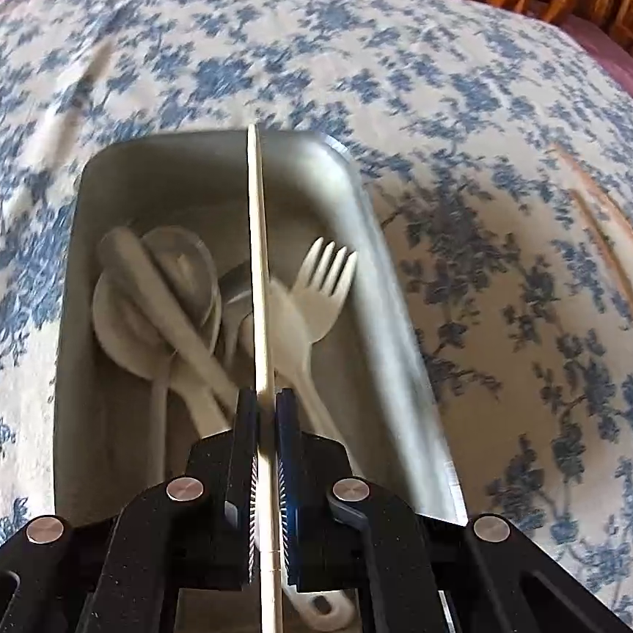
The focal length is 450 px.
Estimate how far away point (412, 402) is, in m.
0.148
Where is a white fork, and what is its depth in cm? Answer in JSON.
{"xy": [326, 271], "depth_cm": 20.6}
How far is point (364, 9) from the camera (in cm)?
43.7
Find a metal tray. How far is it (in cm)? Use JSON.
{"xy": [188, 179], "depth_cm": 21.9}
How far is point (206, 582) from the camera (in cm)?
6.1
